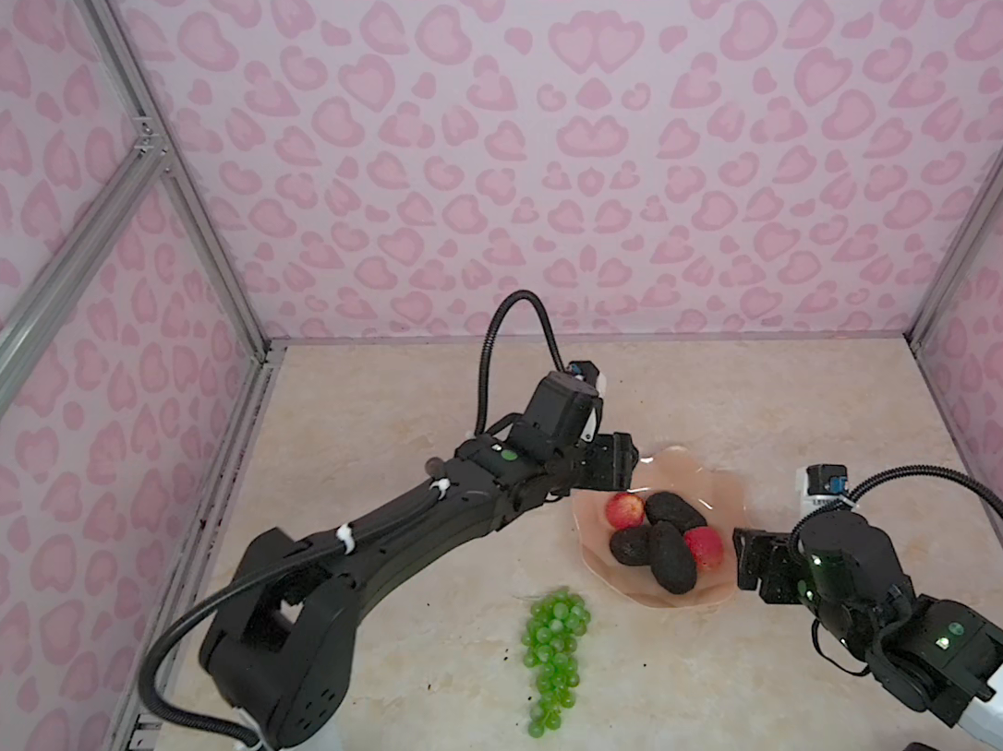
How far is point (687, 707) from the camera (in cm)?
83.7
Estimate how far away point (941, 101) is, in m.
0.94
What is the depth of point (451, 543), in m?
0.59
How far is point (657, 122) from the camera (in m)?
0.97
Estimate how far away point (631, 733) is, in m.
0.82
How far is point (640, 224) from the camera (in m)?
1.09
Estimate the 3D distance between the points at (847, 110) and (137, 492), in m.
1.11
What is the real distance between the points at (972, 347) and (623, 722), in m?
0.83
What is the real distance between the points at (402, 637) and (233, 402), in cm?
56.7
